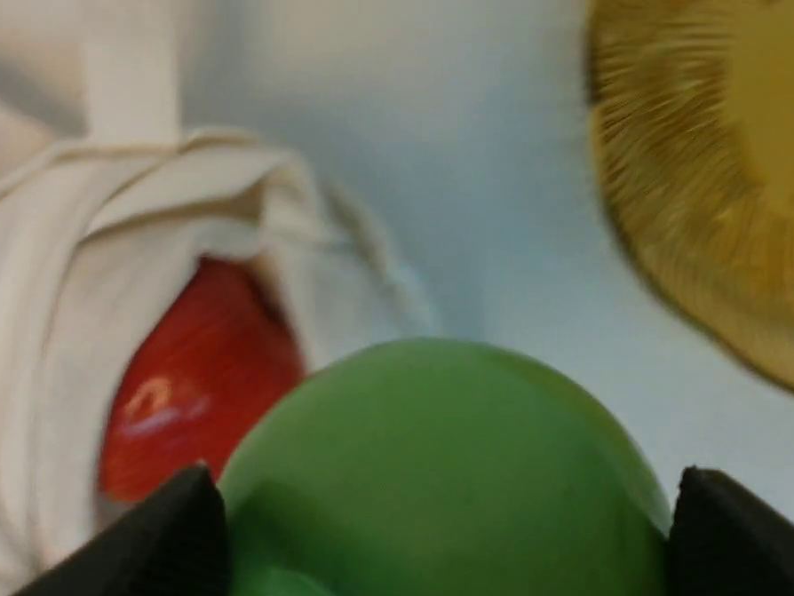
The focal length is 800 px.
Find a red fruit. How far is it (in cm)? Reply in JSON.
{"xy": [213, 371], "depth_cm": 23.3}
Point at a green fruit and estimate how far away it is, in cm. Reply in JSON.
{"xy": [450, 512], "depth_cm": 10.1}
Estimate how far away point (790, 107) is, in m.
0.32
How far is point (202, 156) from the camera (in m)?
0.24
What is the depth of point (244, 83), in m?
0.28
